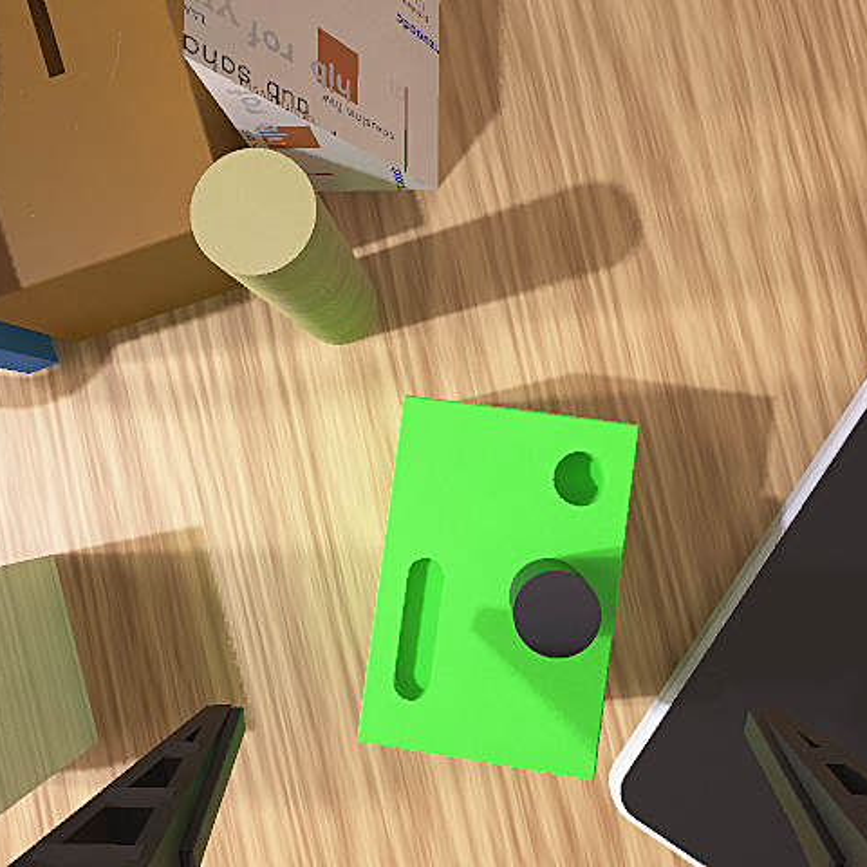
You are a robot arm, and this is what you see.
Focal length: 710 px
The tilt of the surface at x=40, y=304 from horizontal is 90°.
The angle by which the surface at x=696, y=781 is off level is 0°.
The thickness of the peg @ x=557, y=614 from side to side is 18 mm.
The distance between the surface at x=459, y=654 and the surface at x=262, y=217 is 107 mm.
